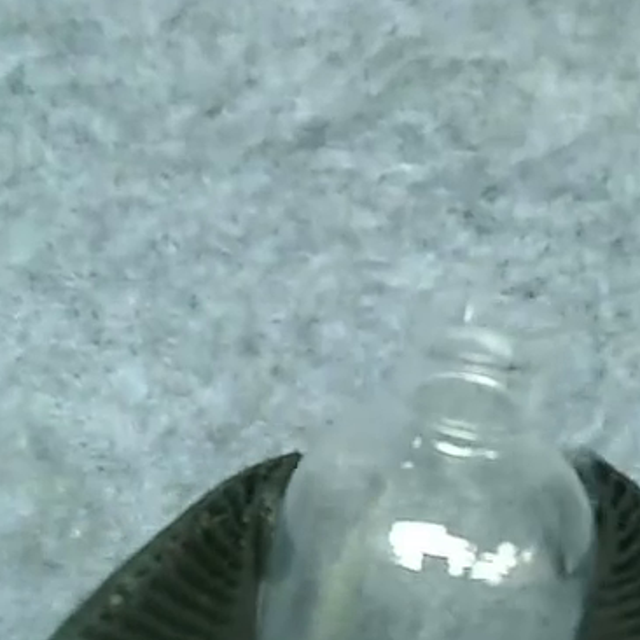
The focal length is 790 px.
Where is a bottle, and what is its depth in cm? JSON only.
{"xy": [425, 583], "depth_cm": 9.7}
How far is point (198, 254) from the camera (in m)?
0.115
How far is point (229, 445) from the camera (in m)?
0.124
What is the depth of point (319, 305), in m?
0.115
